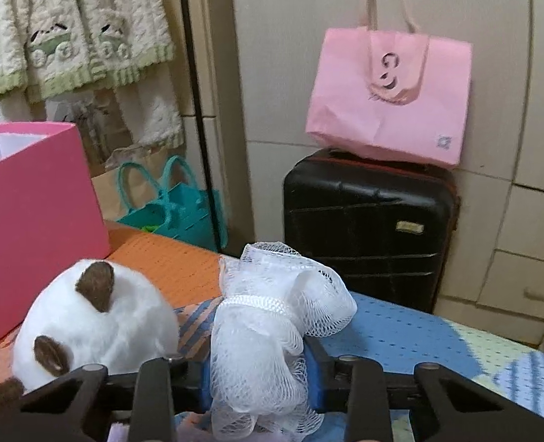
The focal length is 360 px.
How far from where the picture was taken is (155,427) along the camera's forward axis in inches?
2.30

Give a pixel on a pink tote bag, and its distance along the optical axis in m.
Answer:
[389, 96], 0.673 m

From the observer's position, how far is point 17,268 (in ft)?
0.673

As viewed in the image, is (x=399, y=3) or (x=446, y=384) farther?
(x=399, y=3)

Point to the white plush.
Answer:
(97, 328)

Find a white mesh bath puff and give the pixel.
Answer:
(270, 333)

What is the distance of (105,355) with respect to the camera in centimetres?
13.0

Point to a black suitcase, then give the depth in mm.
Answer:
(369, 229), 705 mm

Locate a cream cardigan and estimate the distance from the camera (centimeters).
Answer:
(78, 17), 77.5 centimeters

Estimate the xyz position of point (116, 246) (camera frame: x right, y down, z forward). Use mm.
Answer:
(-130, 19, 289)

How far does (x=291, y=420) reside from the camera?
115mm

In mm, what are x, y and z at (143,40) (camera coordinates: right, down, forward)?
(-361, -530, 927)

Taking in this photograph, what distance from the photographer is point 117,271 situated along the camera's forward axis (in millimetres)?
151

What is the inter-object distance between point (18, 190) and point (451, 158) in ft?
2.184

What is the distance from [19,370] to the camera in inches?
5.10

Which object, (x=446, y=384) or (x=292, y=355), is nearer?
(x=446, y=384)

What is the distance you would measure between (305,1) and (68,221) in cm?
76.6

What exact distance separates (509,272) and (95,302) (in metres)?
1.009

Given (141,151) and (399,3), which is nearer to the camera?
(399,3)

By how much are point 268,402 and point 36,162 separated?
0.209m

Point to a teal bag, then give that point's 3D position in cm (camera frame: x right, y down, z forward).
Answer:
(176, 210), at (-25.4, -3.2, 96.6)

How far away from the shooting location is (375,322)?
0.681 ft

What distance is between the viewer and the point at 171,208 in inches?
37.80
